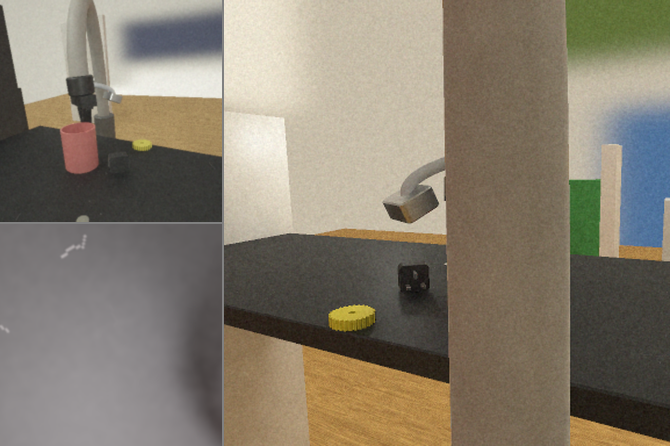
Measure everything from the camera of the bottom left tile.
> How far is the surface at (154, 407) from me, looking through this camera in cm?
Around 15.0 cm
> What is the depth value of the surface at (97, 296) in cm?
Around 13.9 cm
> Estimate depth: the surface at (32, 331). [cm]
Around 14.5 cm
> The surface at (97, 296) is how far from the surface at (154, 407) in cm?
Around 4.2 cm
